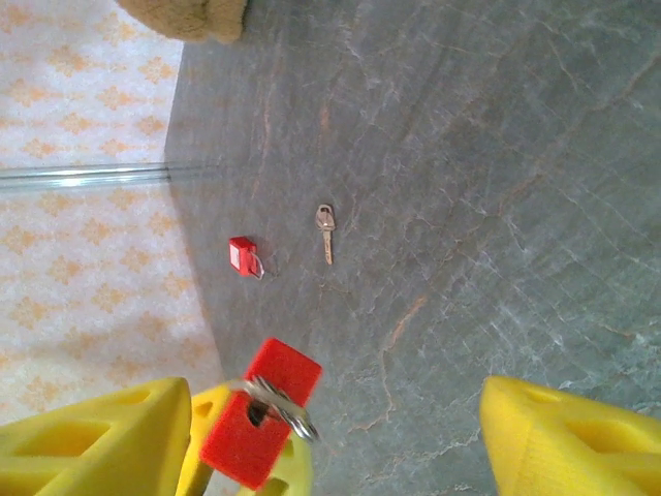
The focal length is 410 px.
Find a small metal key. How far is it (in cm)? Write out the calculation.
Pixel: (324, 212)
Opposite edges: (325, 205), (325, 258)
Span in the image = 258 − 205 = 53 px
True span ≈ 4.9 cm
Depth = focal length × true span / span in the image = 410 × 4.9 / 53 = 37.9 cm
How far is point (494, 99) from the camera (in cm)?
20.4
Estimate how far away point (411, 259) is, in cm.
27.4
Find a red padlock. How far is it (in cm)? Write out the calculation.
Pixel: (244, 258)
Opposite edges: (237, 237), (250, 276)
Span in the image = √((250 − 237)² + (276 − 237)²) = 41 px
True span ≈ 5.3 cm
Depth = focal length × true span / span in the image = 410 × 5.3 / 41 = 53.0 cm
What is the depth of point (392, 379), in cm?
31.2
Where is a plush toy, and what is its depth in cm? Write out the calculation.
Pixel: (180, 20)
Opposite edges: (138, 21), (242, 21)
Span in the image = 242 − 138 = 104 px
True span ≈ 10.1 cm
Depth = focal length × true span / span in the image = 410 × 10.1 / 104 = 39.8 cm
